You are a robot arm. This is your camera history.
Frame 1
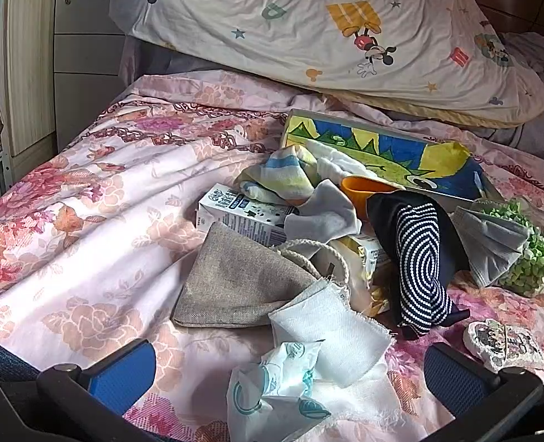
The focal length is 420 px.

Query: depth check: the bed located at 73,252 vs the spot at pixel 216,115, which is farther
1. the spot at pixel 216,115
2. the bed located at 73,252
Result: 1.
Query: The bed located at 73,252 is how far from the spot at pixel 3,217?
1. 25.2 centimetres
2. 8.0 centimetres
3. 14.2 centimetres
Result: 3.
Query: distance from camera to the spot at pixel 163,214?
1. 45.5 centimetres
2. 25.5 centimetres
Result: 1.
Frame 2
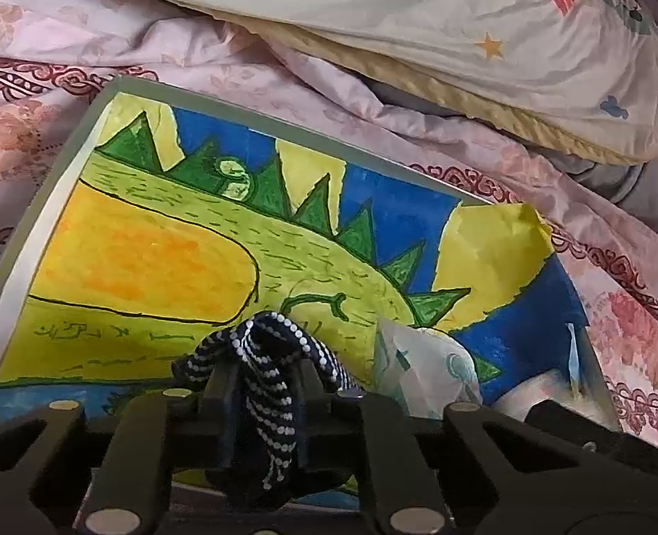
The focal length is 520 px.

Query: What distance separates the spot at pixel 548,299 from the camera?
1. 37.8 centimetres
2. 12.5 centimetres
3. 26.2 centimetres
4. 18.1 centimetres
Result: 1.
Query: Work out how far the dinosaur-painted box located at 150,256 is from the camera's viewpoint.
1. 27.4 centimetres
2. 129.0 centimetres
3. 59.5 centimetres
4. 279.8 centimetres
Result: 1.
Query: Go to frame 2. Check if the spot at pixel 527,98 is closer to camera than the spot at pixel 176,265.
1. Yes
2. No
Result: 2.
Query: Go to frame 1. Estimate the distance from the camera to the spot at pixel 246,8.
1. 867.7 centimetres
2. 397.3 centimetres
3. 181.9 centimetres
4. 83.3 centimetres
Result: 4.
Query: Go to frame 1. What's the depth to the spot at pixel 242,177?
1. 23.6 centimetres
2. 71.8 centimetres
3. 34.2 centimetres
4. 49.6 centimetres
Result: 4.
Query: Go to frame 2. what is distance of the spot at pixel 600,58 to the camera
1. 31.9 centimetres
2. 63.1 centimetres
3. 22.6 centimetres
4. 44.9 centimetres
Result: 4.
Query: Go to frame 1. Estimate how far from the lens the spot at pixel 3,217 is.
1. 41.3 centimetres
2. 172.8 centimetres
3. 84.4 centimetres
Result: 1.
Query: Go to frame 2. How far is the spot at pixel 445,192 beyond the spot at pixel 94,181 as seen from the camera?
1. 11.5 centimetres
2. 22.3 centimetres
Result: 1.
